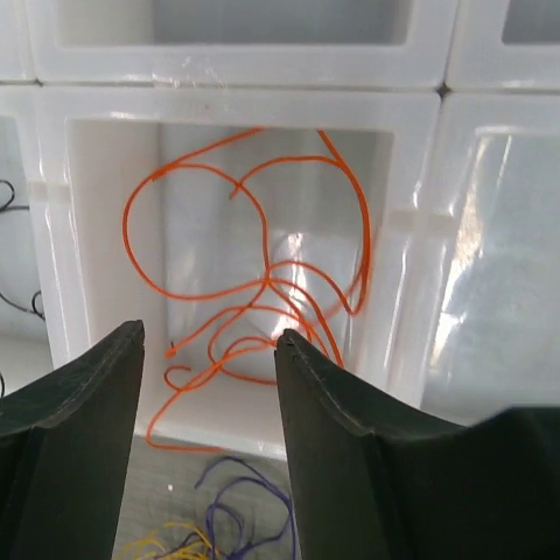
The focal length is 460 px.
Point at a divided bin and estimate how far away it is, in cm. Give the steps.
Location: (70, 43)
Edge pixels: (33, 44), (448, 44)
Size in pixels = 448 - 33 = 415 px
Physical size: about 11.6 cm
Distance from the camera = focal length * physical size / size in pixels = 460 * 11.6 / 415 = 12.9 cm
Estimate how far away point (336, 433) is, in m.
0.076
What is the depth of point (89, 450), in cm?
8.8
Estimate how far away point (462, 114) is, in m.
0.115
